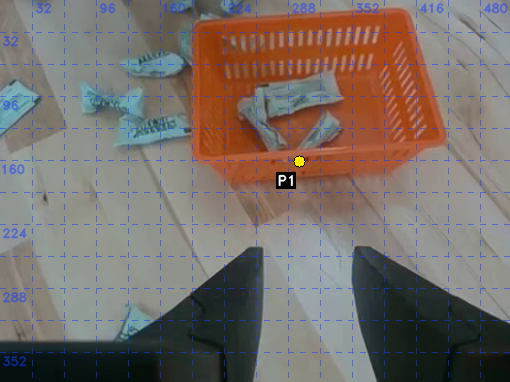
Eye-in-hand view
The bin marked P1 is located 14.7 centimetres from the end effector's fingertips.
